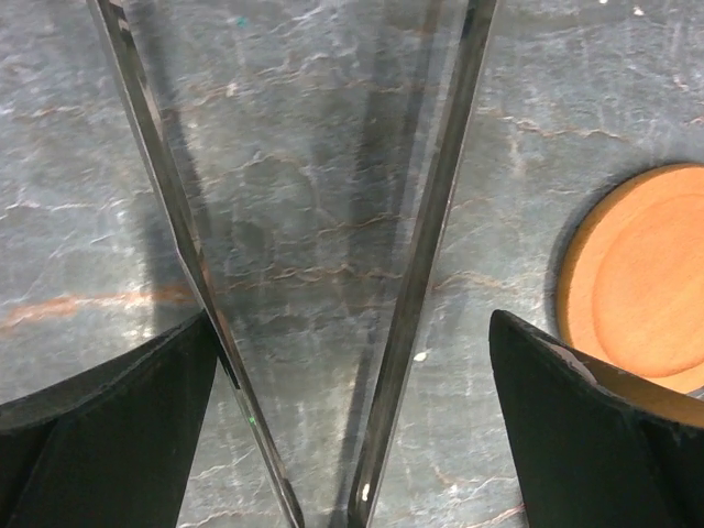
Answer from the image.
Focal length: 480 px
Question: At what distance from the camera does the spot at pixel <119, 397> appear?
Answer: Approximately 8.8 cm.

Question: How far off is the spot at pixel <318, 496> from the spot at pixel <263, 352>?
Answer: Approximately 6.0 cm.

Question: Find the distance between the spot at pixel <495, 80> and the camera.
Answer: Approximately 15.1 cm.

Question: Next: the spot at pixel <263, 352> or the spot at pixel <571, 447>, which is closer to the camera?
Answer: The spot at pixel <571, 447>.

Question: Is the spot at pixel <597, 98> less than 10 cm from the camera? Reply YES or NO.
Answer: NO.

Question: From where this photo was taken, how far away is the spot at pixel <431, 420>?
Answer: Approximately 17.4 cm.

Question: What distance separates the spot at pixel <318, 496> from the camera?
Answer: Approximately 17.3 cm.

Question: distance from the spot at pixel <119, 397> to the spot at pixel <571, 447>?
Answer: Approximately 8.7 cm.

